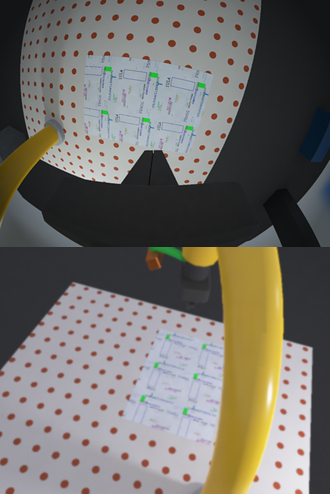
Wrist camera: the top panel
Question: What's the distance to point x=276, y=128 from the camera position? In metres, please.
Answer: About 0.998 metres.

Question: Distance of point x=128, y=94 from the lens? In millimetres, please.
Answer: About 285 millimetres.

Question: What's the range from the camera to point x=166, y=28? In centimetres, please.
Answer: About 22.6 centimetres.

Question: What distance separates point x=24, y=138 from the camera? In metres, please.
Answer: About 1.072 metres.

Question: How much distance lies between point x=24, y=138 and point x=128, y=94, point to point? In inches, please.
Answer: About 80.5 inches.

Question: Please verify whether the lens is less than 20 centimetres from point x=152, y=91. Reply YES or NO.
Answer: NO.

